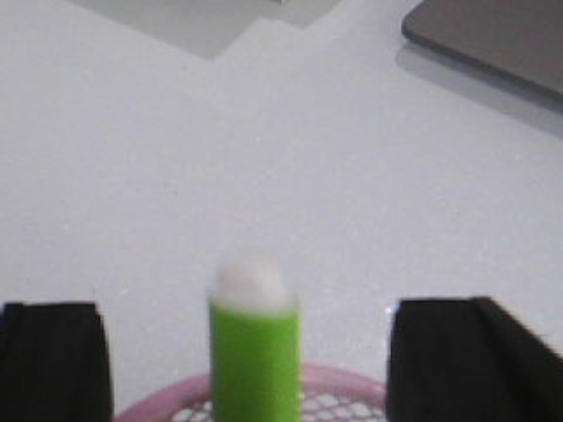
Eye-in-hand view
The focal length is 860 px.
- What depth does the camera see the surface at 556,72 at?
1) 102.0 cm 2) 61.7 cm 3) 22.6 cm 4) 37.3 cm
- 4) 37.3 cm
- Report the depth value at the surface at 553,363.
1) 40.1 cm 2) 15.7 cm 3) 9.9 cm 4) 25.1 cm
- 3) 9.9 cm
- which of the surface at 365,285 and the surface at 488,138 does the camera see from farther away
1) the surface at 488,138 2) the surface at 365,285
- 1) the surface at 488,138
